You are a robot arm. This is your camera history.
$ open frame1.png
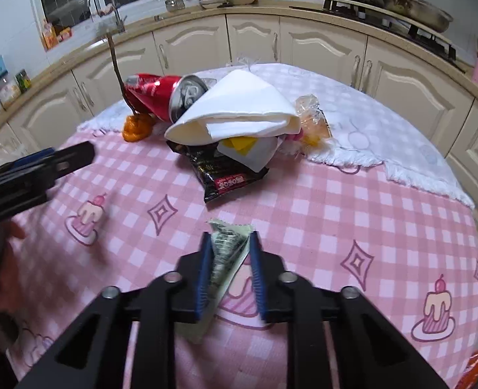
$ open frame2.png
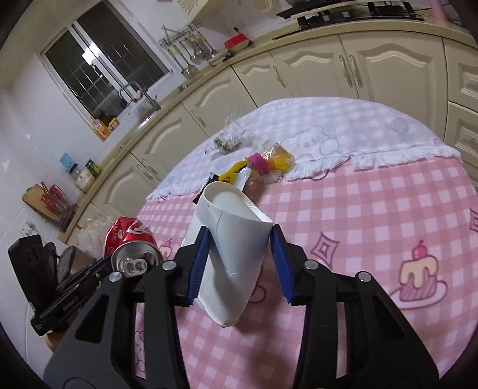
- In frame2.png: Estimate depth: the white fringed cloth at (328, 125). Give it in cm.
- Looking through the camera, the white fringed cloth at (328, 125) is about 22.5 centimeters away.
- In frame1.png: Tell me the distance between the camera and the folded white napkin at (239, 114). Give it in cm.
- The folded white napkin at (239, 114) lies at roughly 12.7 centimeters from the camera.
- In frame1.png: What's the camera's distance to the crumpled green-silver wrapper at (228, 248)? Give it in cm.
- The camera sees the crumpled green-silver wrapper at (228, 248) at a depth of 12.0 centimeters.
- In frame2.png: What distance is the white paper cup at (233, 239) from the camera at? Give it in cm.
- The white paper cup at (233, 239) is at a depth of 10.5 centimeters.
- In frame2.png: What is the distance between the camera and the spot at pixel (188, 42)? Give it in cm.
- The distance from the camera to the spot at pixel (188, 42) comes out to 131.3 centimeters.
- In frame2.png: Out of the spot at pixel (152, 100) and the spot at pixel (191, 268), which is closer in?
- The nearer to the camera, of the spot at pixel (152, 100) and the spot at pixel (191, 268), is the spot at pixel (191, 268).
